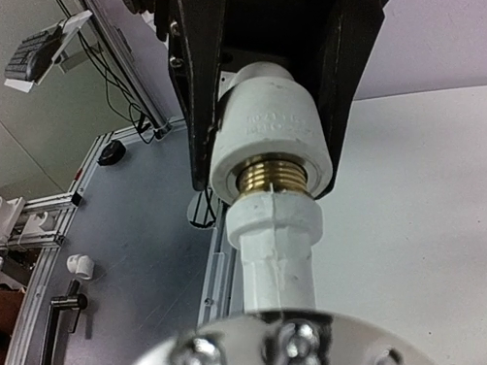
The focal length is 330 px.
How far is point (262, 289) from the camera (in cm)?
7.8
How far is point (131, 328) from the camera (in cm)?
48.2
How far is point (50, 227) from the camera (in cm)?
70.5
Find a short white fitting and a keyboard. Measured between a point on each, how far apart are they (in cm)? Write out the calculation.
Short white fitting: pixel (270, 116), depth ≈ 9.3 cm
Keyboard: pixel (30, 62), depth ≈ 47.4 cm
Gap in the image plane ≈ 55.1 cm
Depth gap = 47.4 - 9.3 = 38.1 cm
Distance = √(gap in the image plane² + depth gap²) = √(55.1² + 38.1²) = 67.0 cm
